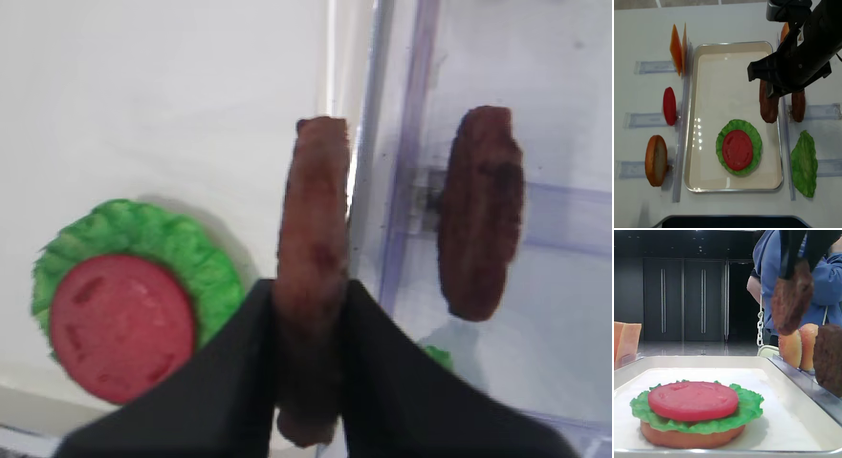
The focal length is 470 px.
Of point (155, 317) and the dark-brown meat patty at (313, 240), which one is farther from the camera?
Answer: Point (155, 317).
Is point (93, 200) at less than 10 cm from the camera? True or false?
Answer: False.
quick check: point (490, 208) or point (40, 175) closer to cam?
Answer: Point (490, 208).
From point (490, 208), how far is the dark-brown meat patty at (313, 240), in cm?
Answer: 8.5 cm.
